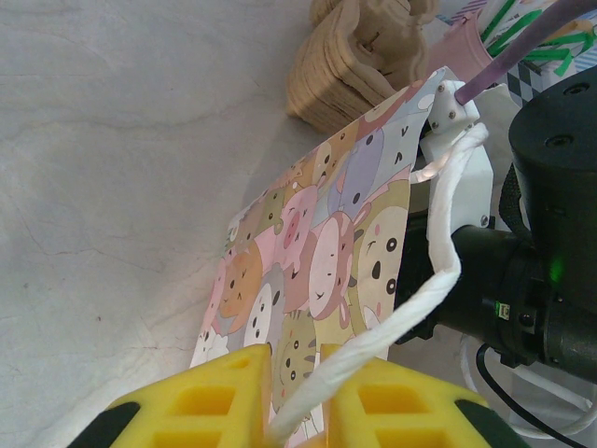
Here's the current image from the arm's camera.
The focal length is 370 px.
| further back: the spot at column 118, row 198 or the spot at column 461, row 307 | The spot at column 118, row 198. |
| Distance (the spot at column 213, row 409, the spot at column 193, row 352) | 0.29 m. |
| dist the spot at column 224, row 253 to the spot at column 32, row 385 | 0.18 m. |
